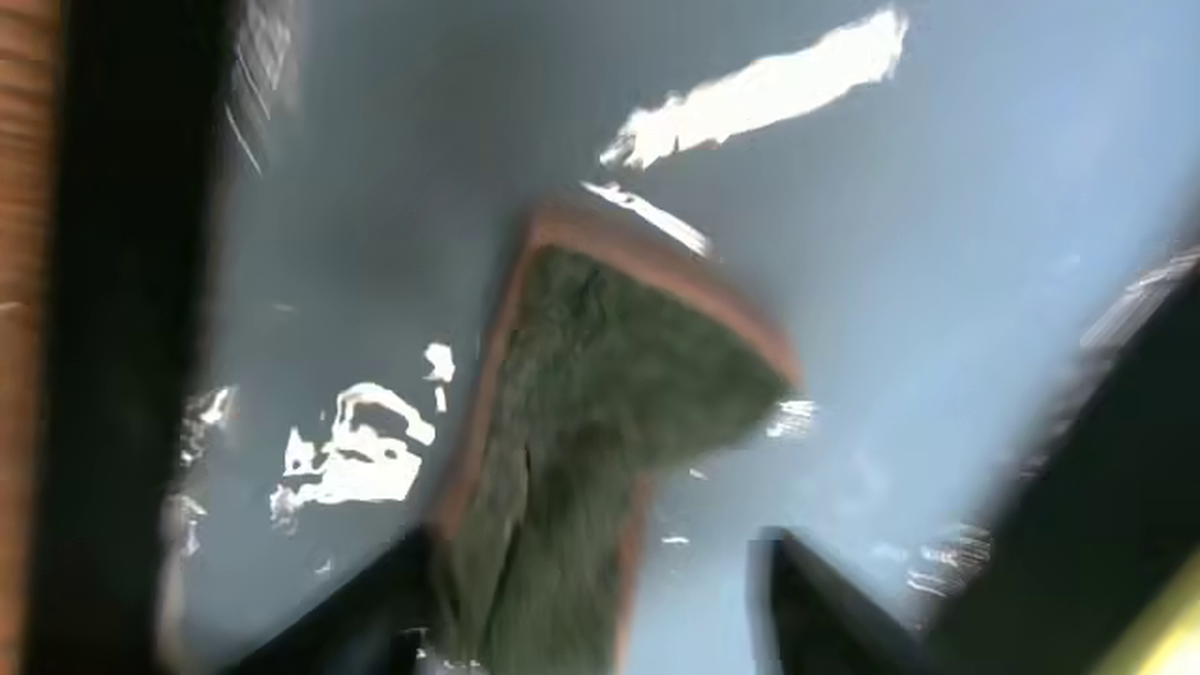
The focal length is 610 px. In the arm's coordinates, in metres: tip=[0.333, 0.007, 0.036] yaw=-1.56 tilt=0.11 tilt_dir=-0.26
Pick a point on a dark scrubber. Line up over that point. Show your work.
Dark scrubber: at (640, 368)
Going straight down, the gripper lands at: (594, 499)
Error right in the image: about 0.007 m
Error up in the image: about 0.024 m
Image right, in the arm's axes = (cos(yaw), sin(yaw)) = (cos(-1.56), sin(-1.56)) = (0.011, -1.000)
Image up, in the arm's axes = (-sin(yaw), cos(yaw)) = (1.000, 0.011)
Move = error right * image right + error up * image up = 0.007 * (0.011, -1.000) + 0.024 * (1.000, 0.011) = (0.024, -0.007) m
Goal = tip + move = (0.333, 0.007) + (0.024, -0.007) = (0.357, 0.000) m
Distance to move = sqrt(0.024^2 + (-0.007)^2) = 0.025 m
Already lined up (within 0.02 m)? 0.025 >= 0.02, so no
